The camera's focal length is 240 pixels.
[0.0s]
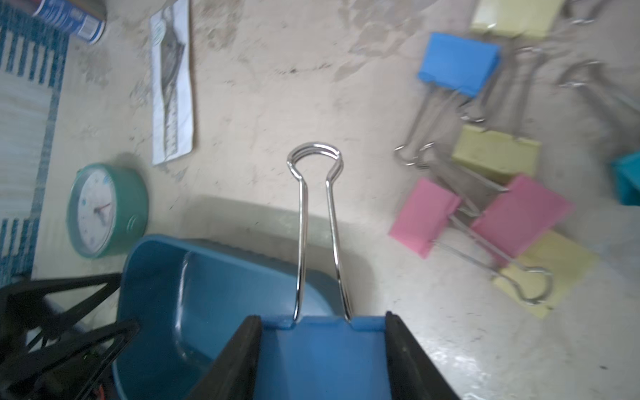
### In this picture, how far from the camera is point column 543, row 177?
About 17.6 centimeters

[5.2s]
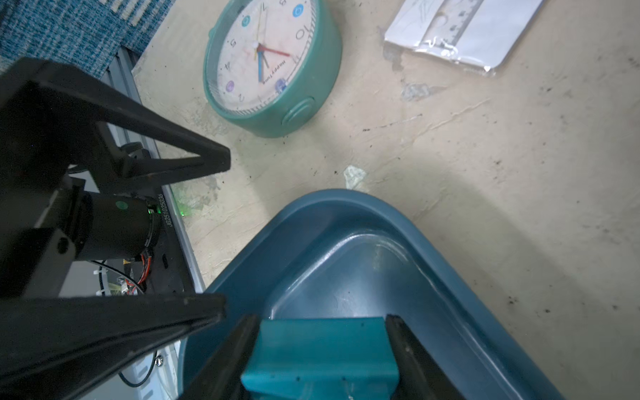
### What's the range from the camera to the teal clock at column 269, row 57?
About 19.1 centimeters

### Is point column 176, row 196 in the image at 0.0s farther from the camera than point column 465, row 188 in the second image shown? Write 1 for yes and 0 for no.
1

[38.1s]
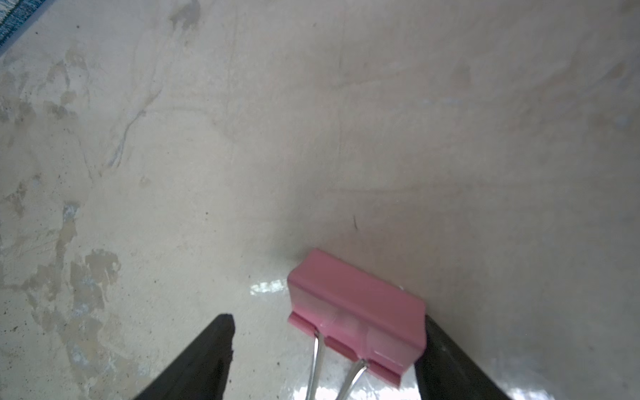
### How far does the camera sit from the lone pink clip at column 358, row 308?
About 9.1 centimeters

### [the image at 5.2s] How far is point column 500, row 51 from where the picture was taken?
About 13.8 centimeters

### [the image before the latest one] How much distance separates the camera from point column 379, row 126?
About 17.6 centimeters

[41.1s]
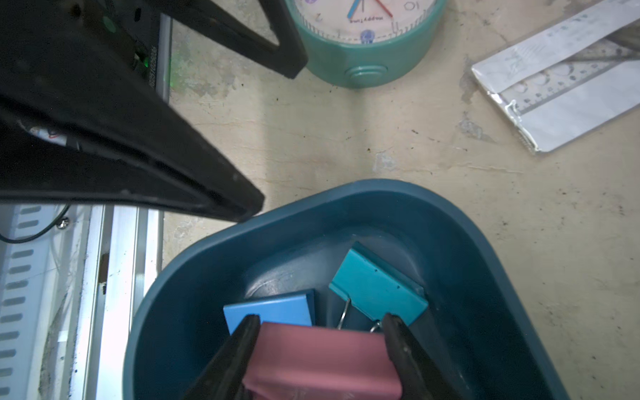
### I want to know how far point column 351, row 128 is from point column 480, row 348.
About 15.2 centimeters

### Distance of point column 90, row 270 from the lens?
About 18.6 centimeters

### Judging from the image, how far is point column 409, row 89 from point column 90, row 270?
About 28.3 centimeters

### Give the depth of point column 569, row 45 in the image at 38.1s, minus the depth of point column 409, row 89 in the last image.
-11.5 centimeters

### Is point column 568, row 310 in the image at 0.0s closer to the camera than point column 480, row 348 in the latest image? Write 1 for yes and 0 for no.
0

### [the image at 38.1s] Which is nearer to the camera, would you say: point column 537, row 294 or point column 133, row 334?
Point column 537, row 294

